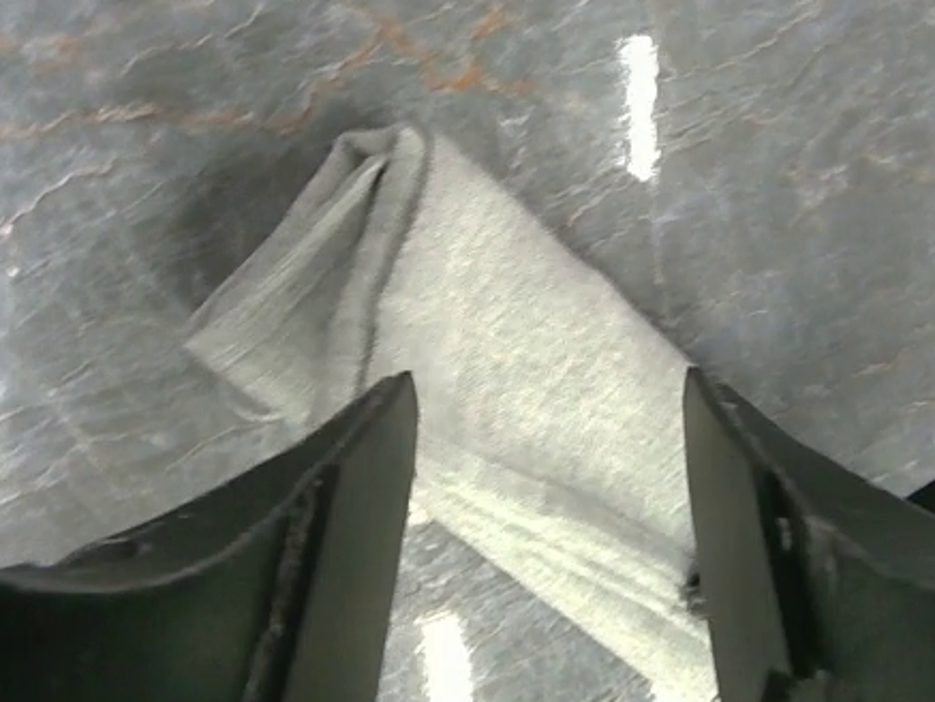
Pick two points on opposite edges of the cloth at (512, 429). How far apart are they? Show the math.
True span ≈ 8.4 cm
Endpoints: (443, 525), (613, 292)
Span in the image = sqrt((613 - 443)^2 + (525 - 292)^2) = 288 px
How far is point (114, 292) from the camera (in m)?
0.20
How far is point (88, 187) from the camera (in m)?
0.19
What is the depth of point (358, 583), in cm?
10.9
